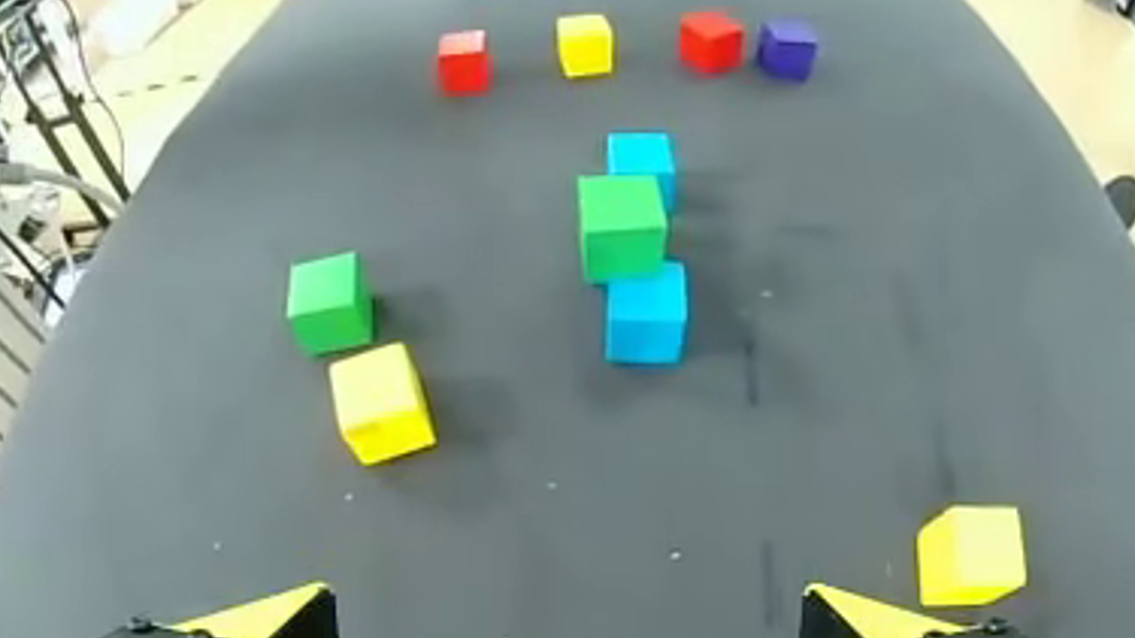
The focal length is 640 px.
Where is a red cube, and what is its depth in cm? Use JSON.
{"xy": [709, 37], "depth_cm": 36.0}
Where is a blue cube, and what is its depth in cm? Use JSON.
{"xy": [643, 303], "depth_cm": 24.2}
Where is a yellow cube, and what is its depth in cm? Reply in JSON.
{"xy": [373, 385], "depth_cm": 22.3}
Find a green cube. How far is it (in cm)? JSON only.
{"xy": [621, 210], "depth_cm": 22.9}
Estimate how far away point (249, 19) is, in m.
2.131
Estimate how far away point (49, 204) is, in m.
1.459
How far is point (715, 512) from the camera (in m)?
0.229
